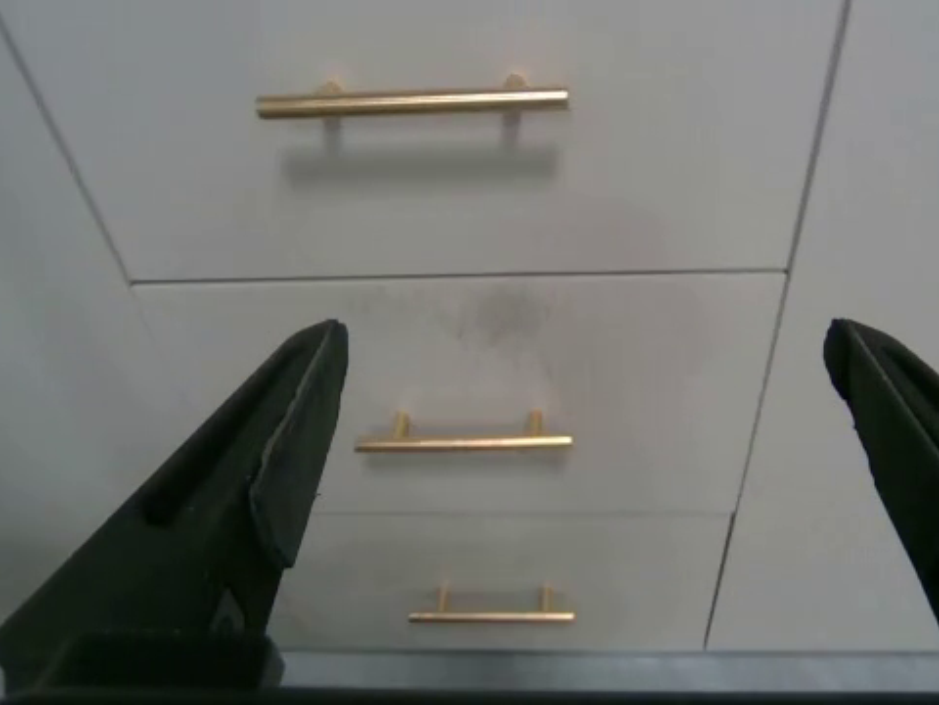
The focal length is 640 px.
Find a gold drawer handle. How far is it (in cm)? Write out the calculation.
Location: (513, 98)
Edges: (256, 101), (567, 92)
Size in pixels = sqrt((567 - 256)^2 + (101 - 92)^2) = 311 px
Physical size ≈ 15.0 cm
Distance from the camera = focal length * physical size / size in pixels = 640 * 15.0 / 311 = 30.9 cm
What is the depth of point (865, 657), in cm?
73.4
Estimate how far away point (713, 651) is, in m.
0.747
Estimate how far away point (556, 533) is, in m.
0.577
